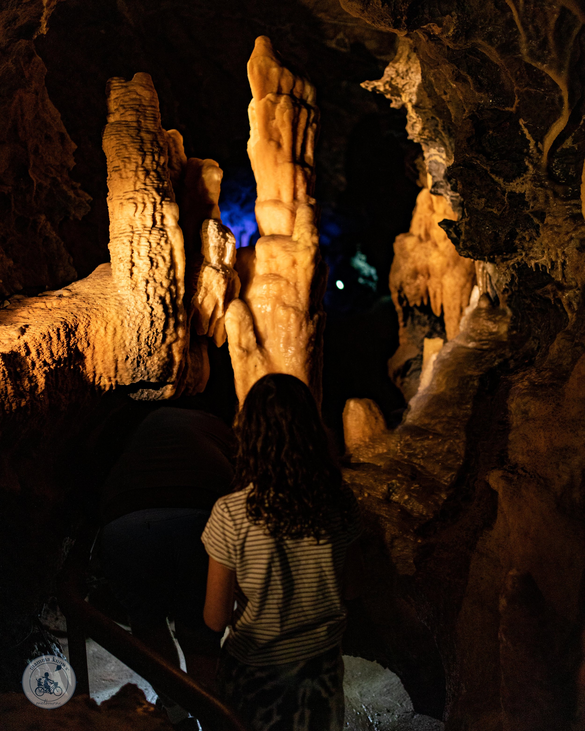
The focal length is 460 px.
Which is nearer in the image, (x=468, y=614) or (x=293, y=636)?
(x=293, y=636)

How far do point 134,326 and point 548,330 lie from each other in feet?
8.36

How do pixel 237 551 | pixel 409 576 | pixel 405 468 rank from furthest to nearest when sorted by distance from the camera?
1. pixel 405 468
2. pixel 409 576
3. pixel 237 551

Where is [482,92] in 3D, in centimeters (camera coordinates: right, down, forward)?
(99, -142, 242)

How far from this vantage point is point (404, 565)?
2.50 m

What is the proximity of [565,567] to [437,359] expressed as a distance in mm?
2863

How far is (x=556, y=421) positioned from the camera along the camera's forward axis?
5.83 ft

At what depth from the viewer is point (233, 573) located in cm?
127

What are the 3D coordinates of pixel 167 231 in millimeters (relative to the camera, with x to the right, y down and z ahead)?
(-733, -789, 2732)

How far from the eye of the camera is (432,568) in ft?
7.41

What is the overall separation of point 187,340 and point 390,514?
5.35 ft

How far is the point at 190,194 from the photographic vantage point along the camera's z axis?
339 cm

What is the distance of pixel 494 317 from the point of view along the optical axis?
155 inches

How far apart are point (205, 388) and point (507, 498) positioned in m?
2.49

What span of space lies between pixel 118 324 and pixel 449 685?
239cm

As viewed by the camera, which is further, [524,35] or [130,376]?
[130,376]

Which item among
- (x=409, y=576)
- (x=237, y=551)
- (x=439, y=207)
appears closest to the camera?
(x=237, y=551)

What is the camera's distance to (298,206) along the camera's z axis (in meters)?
3.49

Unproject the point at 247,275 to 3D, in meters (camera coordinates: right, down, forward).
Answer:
(-0.35, -0.70, 3.60)

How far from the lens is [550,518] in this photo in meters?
1.57

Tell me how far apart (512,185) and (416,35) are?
3.25 ft

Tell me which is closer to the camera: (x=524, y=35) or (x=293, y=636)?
(x=293, y=636)

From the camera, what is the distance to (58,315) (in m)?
2.28
